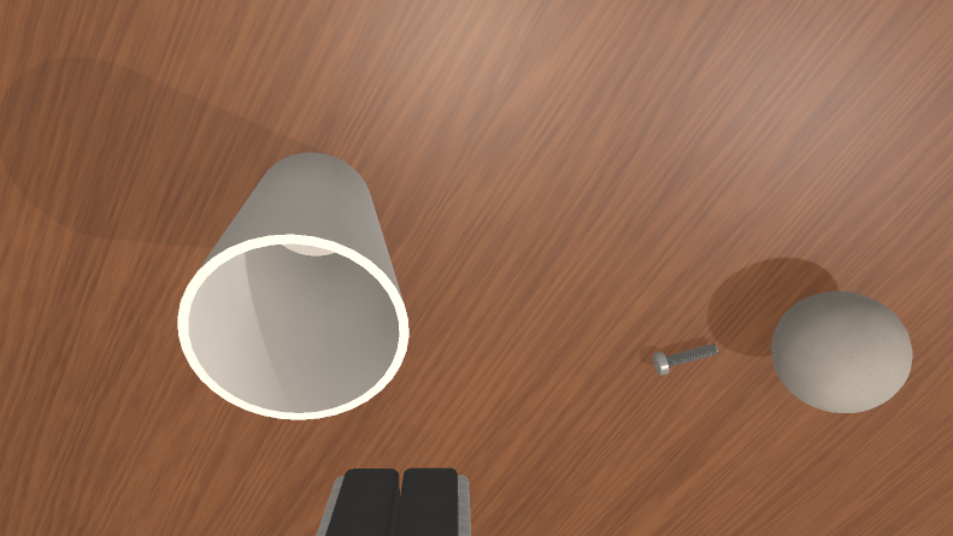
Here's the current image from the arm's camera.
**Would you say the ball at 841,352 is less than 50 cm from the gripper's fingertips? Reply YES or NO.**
YES

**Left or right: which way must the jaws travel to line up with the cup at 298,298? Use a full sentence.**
In the photo, the cup at 298,298 is found to the left of the gripper.

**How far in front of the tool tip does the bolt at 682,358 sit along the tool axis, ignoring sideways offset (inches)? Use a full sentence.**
Along the tool axis, the bolt at 682,358 sits beyond the tool tip by 8.5 in.

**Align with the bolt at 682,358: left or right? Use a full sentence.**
To grasp the bolt at 682,358, the jaws have to slide right.

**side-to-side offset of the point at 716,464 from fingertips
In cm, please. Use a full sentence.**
The lateral offset of the point at 716,464 from the gripper fingertips is 16.1 cm right.

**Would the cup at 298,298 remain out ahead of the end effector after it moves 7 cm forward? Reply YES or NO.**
YES

